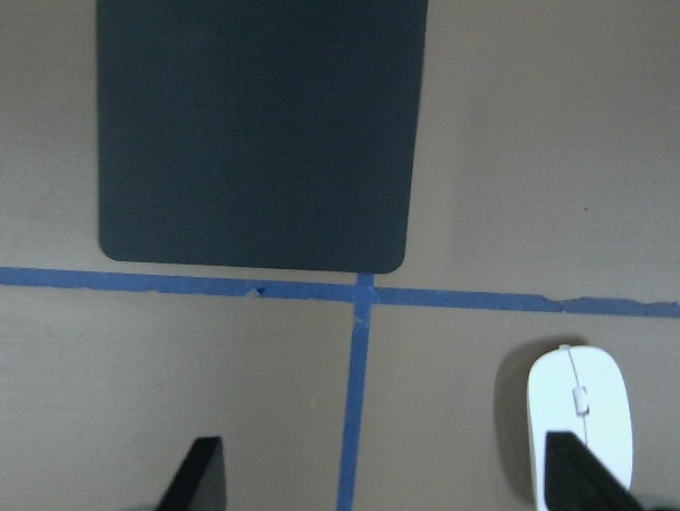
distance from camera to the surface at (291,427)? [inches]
11.9 inches
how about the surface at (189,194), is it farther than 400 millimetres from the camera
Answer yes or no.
no
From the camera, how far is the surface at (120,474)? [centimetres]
30.1 centimetres
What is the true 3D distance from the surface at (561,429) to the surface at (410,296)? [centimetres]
10.8 centimetres
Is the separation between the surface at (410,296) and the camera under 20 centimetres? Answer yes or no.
no
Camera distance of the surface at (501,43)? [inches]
10.5 inches
